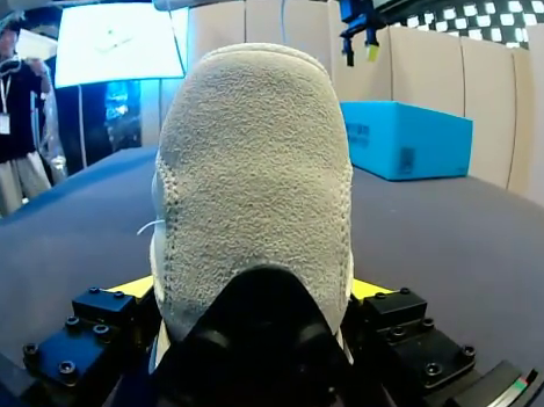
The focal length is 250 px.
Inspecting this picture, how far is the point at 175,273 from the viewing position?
0.072m

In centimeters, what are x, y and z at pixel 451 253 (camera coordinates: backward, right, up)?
(-18.1, 16.9, -4.9)

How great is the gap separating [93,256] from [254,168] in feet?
0.585

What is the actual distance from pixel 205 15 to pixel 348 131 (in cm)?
181.4

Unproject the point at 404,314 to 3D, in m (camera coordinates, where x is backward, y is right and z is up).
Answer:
(-0.071, 0.047, -0.040)

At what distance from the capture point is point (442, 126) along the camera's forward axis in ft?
1.297

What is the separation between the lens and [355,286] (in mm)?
103

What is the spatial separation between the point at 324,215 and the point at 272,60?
2.28 inches

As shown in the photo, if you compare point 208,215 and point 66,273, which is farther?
point 66,273

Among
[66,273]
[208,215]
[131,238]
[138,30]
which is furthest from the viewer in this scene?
[138,30]

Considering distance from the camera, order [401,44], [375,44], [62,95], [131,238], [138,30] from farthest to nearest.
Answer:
1. [401,44]
2. [62,95]
3. [138,30]
4. [375,44]
5. [131,238]

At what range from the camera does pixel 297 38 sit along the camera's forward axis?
156.9cm

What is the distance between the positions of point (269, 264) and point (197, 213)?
27 millimetres

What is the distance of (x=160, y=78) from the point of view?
4.939ft

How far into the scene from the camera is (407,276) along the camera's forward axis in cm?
15.9

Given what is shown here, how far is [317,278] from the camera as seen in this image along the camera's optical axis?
0.247ft

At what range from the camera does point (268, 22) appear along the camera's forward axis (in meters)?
1.532

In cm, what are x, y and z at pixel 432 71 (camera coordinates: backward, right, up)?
(-163.0, 149.5, 115.6)

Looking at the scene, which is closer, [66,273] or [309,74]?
[309,74]

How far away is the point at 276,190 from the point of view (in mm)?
75

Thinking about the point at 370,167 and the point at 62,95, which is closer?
the point at 370,167

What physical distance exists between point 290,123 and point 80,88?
192.5 cm

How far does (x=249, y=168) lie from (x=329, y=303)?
5.2cm
